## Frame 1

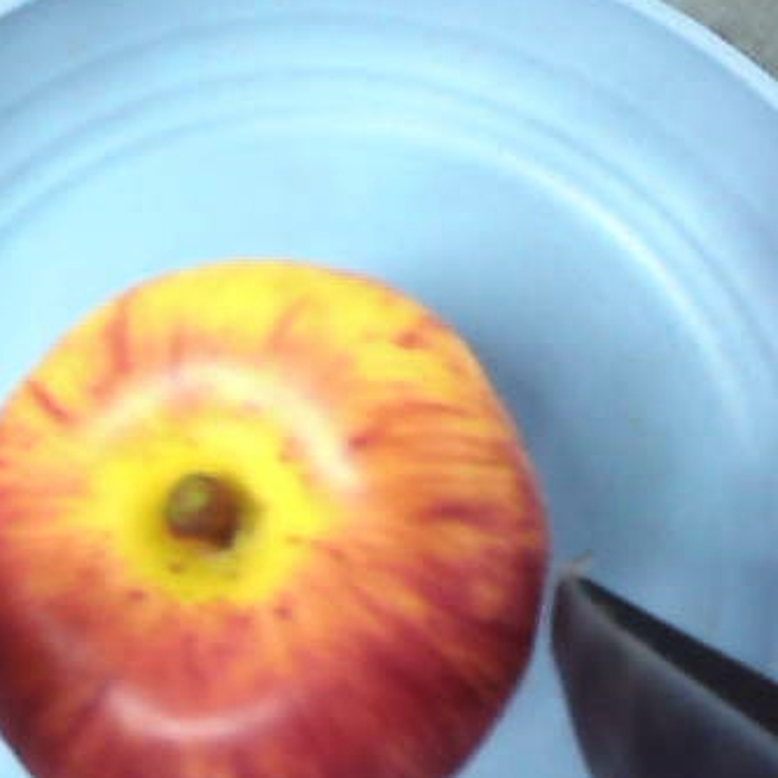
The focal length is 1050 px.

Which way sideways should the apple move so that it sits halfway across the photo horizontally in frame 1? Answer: right
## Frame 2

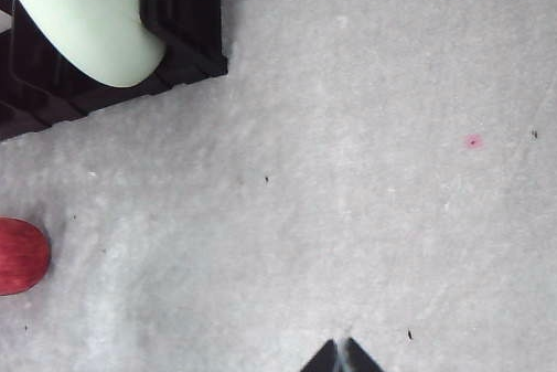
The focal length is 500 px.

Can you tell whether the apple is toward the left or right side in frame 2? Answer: left
